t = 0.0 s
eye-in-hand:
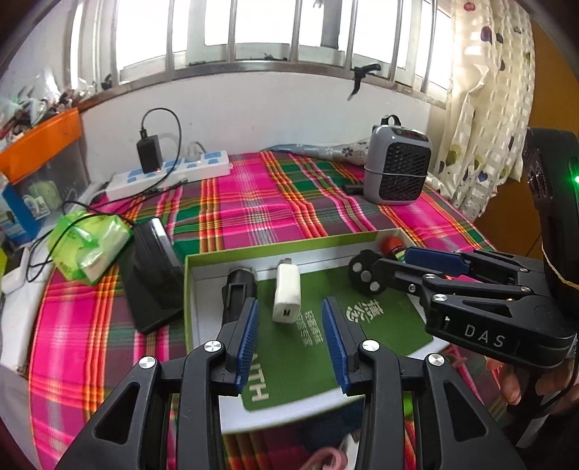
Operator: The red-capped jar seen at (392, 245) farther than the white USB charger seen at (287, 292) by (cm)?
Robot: 6.5
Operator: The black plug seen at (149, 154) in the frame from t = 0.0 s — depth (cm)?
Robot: 32.5
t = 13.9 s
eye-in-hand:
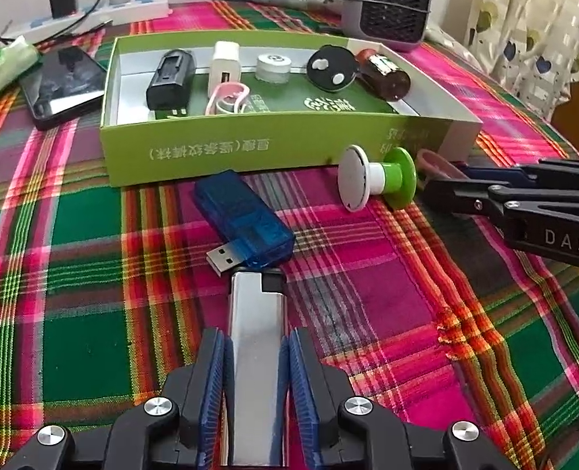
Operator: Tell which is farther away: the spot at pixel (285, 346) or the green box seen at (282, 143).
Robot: green box seen at (282, 143)
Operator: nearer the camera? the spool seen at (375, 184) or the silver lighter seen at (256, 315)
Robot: silver lighter
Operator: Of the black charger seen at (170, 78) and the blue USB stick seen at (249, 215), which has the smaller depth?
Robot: blue USB stick
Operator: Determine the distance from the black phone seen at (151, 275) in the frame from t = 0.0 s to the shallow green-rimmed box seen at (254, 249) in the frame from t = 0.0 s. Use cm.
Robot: 12.0
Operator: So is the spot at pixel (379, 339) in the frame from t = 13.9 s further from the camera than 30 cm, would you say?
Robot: No.
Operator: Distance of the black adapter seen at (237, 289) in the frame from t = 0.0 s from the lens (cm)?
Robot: 17.9
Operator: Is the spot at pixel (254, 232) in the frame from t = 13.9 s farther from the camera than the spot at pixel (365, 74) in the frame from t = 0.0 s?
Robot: No.
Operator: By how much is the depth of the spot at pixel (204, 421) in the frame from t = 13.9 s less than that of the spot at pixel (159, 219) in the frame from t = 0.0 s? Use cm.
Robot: 20.1
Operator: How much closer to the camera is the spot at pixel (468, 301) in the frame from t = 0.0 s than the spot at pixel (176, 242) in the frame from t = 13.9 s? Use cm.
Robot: 8.1
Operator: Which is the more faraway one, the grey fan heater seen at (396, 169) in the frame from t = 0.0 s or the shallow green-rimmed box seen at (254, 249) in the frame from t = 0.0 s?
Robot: grey fan heater
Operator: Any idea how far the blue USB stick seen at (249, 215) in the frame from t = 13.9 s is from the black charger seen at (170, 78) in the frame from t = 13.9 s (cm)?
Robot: 12.2
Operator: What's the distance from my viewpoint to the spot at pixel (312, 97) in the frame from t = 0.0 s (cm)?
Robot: 43.9
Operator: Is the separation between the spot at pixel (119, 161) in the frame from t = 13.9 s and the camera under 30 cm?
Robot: Yes.
